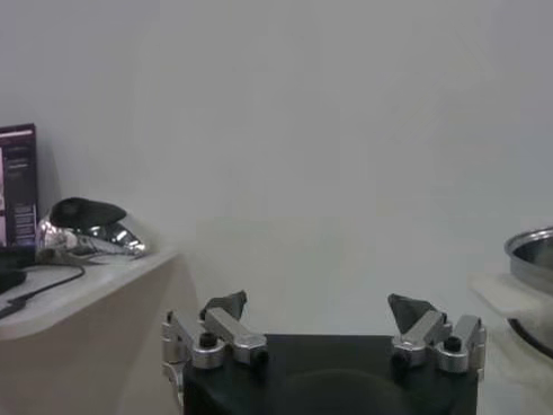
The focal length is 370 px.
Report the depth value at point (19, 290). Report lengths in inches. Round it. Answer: 20 in.
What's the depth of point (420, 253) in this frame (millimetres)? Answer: 643 mm.
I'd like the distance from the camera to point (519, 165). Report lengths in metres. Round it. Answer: 0.60 m.
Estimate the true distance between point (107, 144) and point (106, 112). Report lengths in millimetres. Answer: 62 mm.
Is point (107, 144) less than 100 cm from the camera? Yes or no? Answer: Yes.
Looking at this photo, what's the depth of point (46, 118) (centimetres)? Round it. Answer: 76 cm.
